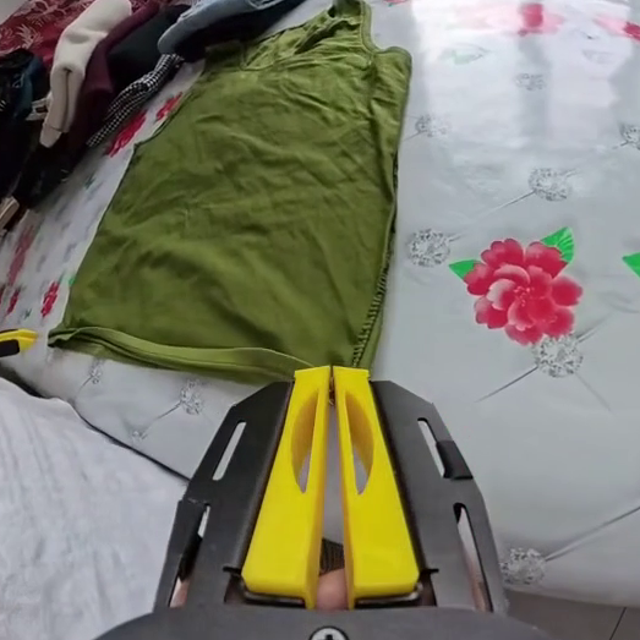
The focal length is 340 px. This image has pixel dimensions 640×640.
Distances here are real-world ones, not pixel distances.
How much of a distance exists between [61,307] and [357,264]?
1.727ft

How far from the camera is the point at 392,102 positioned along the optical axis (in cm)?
31.1

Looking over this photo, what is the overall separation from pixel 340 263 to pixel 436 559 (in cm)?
23.4

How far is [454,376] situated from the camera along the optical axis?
20.5 cm

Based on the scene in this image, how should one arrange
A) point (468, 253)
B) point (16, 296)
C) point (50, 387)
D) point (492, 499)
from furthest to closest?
point (16, 296)
point (50, 387)
point (468, 253)
point (492, 499)

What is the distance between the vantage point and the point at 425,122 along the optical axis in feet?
0.942

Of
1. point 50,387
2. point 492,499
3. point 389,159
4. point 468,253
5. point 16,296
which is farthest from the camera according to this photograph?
point 16,296

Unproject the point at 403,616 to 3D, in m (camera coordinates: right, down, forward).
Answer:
(0.014, 0.046, 0.040)

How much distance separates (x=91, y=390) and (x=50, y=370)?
6.37 inches

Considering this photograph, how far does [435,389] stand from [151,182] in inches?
18.47

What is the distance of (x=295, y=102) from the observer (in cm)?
37.1

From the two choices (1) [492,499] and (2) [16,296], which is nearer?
(1) [492,499]

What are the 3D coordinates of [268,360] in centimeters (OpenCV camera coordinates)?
(-3.9, 3.0, 25.5)

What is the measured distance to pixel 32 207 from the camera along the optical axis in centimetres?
84.5

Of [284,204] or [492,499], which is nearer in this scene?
[492,499]

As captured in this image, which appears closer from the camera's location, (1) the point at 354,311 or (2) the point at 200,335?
(1) the point at 354,311

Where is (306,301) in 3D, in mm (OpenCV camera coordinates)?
(-10, -15, 269)

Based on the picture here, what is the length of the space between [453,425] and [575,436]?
76 millimetres

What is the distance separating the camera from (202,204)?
37.4cm

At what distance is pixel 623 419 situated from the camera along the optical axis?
15.0cm

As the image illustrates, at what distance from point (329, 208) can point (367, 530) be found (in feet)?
0.886

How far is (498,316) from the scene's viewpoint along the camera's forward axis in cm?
20.7

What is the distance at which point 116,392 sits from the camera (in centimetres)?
34.4
